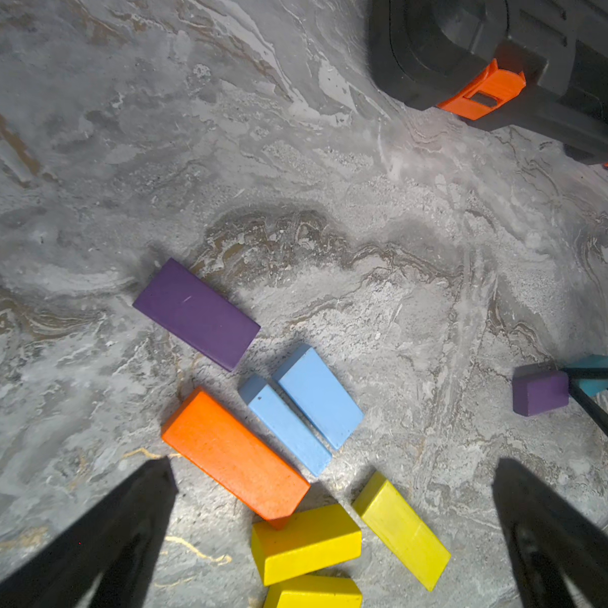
1. How far should the jaws open to grab the long yellow block @ (382, 507)?
A. 5 centimetres B. 3 centimetres C. 13 centimetres D. 8 centimetres
B.
2. Could you tell me how long the orange block @ (203, 431) is in the real world?
A. 35 centimetres B. 69 centimetres C. 18 centimetres D. 9 centimetres
D.
3. please estimate depth for the long yellow block @ (382, 507)
A. 11 centimetres B. 6 centimetres C. 23 centimetres D. 47 centimetres
C.
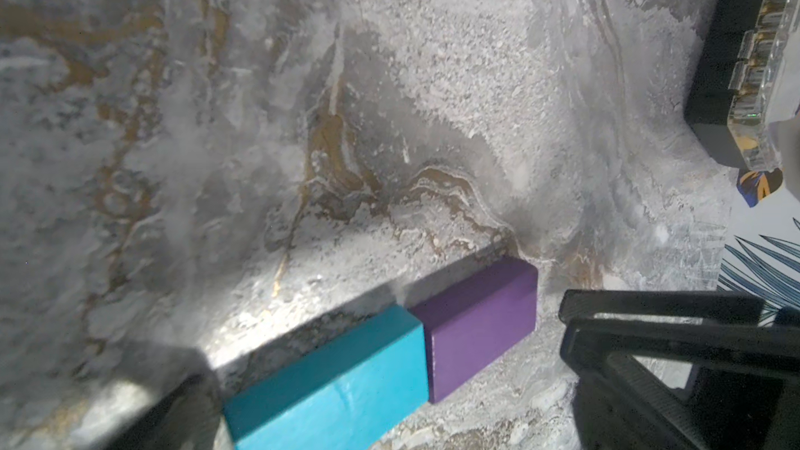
4. How far should the jaws open to grab the purple block @ (477, 318)?
A. 2 centimetres B. 3 centimetres
B.
5. please estimate depth for the teal block @ (308, 418)
A. 16 centimetres B. 10 centimetres
B.
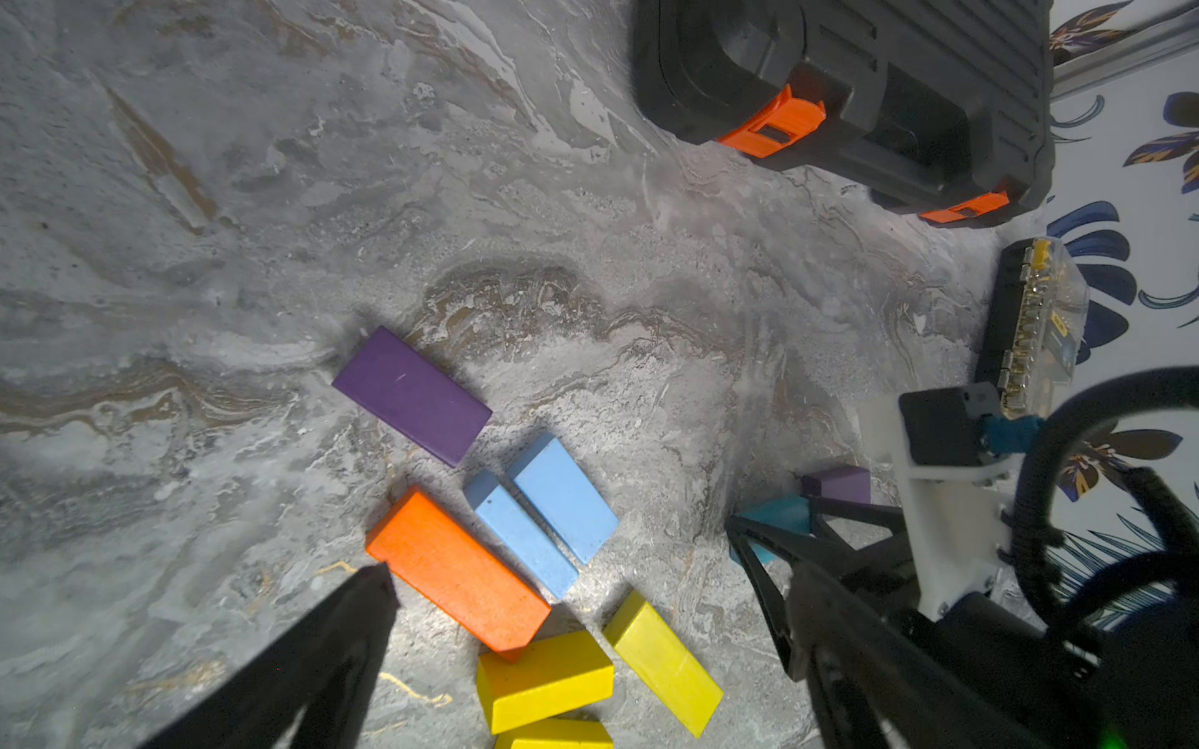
6. please estimate depth for the long yellow block @ (659, 659)
A. 65 centimetres B. 39 centimetres C. 14 centimetres D. 24 centimetres
D.
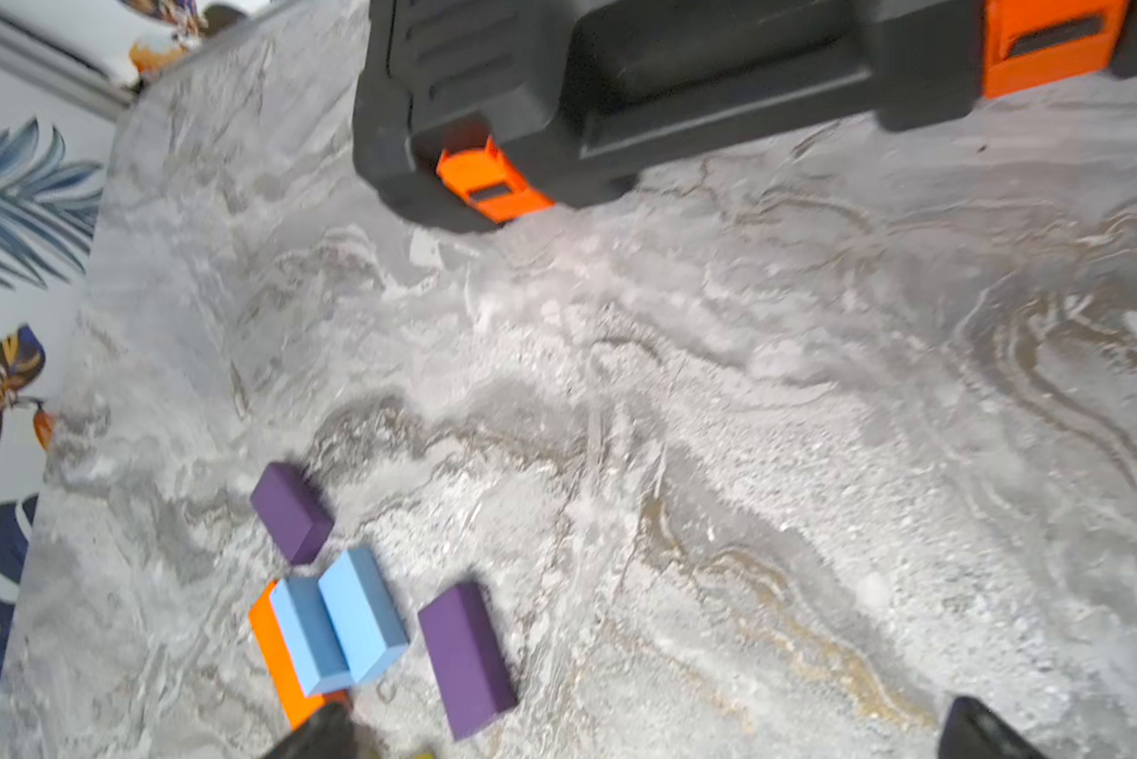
7. please estimate depth for the purple block @ (472, 679)
A. 46 centimetres B. 27 centimetres
B.
